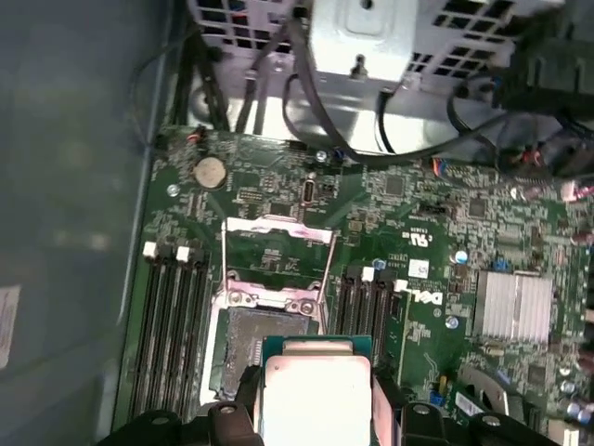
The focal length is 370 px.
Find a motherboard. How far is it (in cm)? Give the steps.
Position in the image: (271, 237)
Opposite edges: (135, 277), (588, 290)
Size in the image = √((588 − 135)² + (290 − 277)²) = 453 px
Physical size ≈ 30.4 cm
Depth = focal length × physical size ÷ size in the image = 370 × 30.4 ÷ 453 = 24.8 cm
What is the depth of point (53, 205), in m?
0.151
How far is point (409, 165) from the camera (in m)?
0.250
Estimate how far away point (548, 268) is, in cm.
24.8
